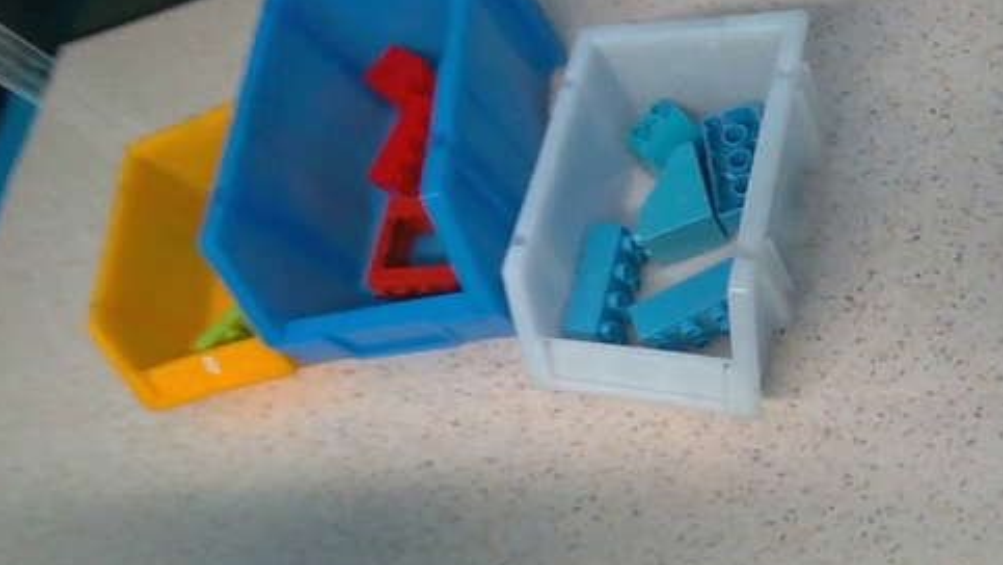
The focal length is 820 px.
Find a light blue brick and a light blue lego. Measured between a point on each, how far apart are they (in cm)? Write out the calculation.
Light blue brick: at (678, 225), depth ≈ 40.4 cm
Light blue lego: at (613, 256), depth ≈ 41.2 cm
Difference across the image ≈ 3.5 cm
Depth difference = 41.2 − 40.4 = 0.8 cm
Total distance = √(difference across the image² + depth difference²) = √(3.5² + 0.8²) = 3.6 cm
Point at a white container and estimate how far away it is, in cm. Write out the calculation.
Location: (711, 65)
Opposite edges: (627, 396), (697, 22)
Span in the image = √((697 − 627)² + (396 − 22)²) = 380 px
Real span ≈ 18.2 cm
Depth = focal length × real span / span in the image = 820 × 18.2 / 380 = 39.3 cm
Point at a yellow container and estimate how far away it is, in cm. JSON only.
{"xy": [156, 291], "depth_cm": 53.3}
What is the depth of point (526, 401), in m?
0.442
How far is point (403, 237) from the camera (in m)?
0.492
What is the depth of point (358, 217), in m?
0.524
